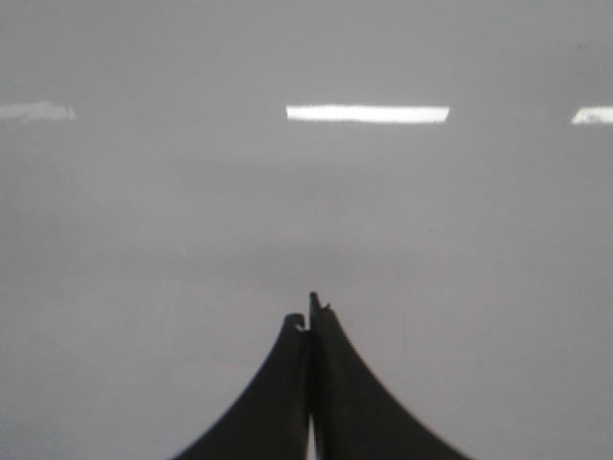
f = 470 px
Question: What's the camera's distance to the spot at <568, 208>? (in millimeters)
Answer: about 362 millimeters

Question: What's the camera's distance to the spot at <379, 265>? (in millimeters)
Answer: about 381 millimeters

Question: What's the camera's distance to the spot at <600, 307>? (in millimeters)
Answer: about 377 millimeters

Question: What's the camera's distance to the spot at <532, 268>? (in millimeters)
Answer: about 374 millimeters

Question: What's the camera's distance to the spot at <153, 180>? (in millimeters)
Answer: about 376 millimeters

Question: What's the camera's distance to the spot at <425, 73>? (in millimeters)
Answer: about 348 millimeters

